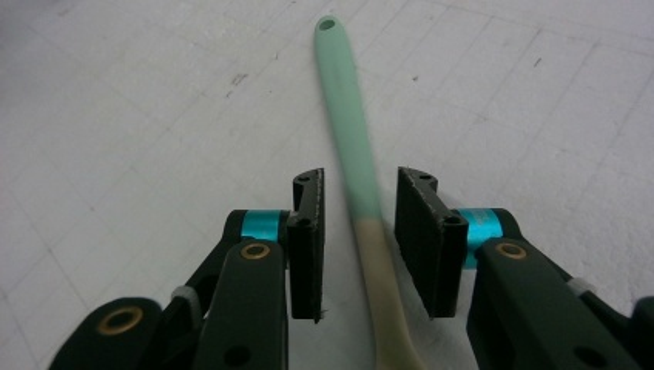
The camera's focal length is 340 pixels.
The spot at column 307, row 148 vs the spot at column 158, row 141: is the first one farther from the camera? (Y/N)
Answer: N
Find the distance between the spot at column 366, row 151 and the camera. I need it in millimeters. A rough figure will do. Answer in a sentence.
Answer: Measured from the camera, the spot at column 366, row 151 is 125 millimetres away.
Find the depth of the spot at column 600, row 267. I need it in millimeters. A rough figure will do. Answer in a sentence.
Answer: The photo places the spot at column 600, row 267 at a depth of 91 millimetres.
